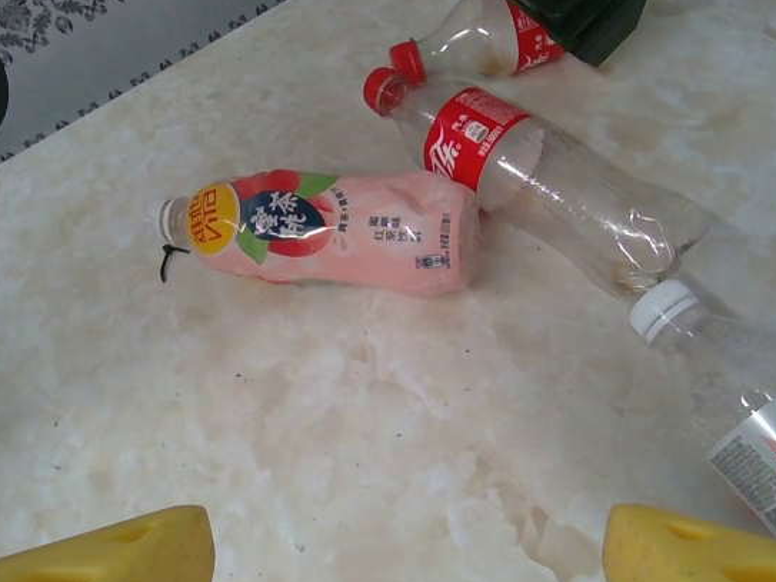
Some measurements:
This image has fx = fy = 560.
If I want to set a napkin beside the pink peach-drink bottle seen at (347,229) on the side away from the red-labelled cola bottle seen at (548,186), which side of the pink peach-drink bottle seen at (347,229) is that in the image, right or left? Left
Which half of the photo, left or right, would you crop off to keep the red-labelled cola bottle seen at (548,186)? Left
